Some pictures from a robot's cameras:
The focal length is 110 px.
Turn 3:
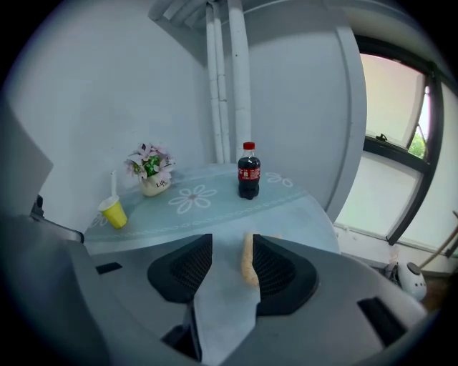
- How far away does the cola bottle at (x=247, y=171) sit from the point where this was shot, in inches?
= 10.6
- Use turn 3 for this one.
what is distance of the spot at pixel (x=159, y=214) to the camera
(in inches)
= 10.7
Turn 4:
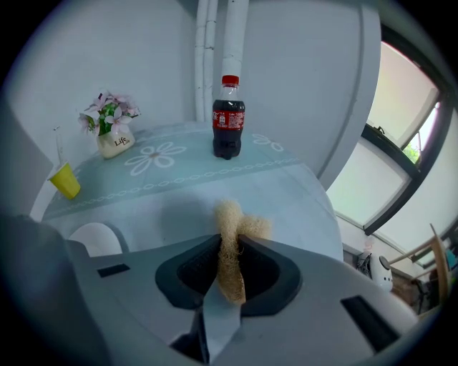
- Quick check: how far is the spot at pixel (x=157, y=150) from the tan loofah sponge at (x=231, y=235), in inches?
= 11.4
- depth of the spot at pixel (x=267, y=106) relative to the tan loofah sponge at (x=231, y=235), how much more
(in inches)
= 15.2
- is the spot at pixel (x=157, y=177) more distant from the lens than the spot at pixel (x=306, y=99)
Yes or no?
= no
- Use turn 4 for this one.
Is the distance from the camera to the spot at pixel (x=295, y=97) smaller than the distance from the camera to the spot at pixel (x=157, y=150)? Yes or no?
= no
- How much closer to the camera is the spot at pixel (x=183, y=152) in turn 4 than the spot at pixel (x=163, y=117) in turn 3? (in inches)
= 14.5
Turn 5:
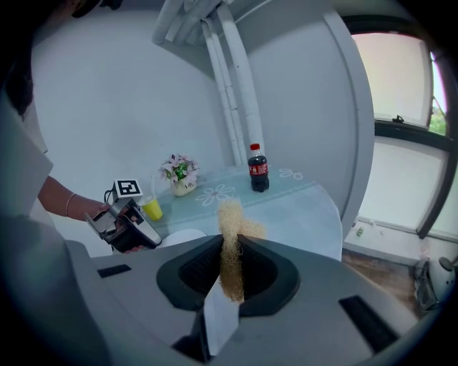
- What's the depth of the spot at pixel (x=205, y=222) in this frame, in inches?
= 11.3
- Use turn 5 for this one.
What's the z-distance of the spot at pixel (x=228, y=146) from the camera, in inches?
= 40.1
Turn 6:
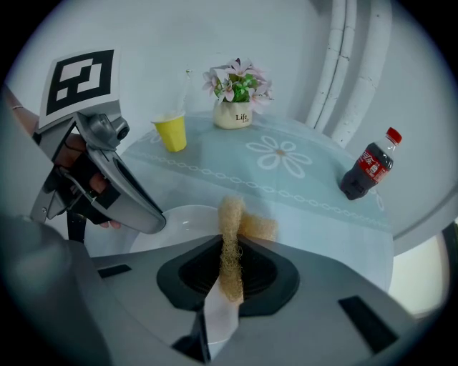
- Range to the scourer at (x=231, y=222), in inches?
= 4.2
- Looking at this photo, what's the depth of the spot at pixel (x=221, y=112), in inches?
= 10.6
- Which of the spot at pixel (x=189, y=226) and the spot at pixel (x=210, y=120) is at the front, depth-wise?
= spot at pixel (x=189, y=226)
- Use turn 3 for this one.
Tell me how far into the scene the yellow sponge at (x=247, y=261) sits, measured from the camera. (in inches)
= 5.6
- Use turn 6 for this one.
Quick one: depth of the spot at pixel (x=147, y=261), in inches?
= 1.8
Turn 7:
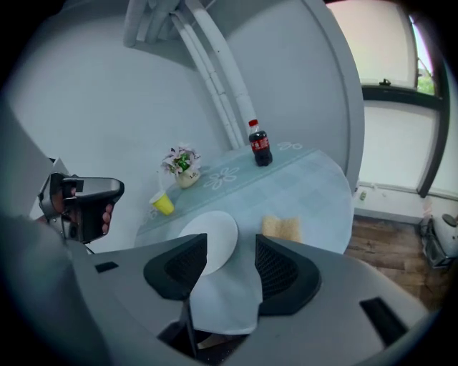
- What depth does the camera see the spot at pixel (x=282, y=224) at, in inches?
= 6.7
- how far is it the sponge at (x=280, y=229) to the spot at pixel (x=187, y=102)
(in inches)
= 42.8
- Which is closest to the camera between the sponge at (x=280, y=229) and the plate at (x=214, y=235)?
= sponge
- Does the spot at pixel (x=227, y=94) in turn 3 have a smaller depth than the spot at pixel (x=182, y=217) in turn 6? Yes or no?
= no
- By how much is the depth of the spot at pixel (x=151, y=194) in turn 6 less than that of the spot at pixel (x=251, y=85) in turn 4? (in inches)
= 11.7
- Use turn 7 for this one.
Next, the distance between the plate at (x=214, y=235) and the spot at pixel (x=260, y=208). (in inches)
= 4.6
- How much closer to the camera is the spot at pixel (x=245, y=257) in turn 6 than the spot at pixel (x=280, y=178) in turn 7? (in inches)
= 8.2
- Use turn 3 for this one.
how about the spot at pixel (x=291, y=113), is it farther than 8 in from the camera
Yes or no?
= yes
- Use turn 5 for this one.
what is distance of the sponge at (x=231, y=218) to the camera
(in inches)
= 4.3
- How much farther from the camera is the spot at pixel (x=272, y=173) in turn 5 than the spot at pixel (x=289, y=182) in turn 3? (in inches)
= 3.2
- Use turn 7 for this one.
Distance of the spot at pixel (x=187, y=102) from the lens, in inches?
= 30.6
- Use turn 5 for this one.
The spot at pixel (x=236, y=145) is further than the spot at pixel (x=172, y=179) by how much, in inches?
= 12.5
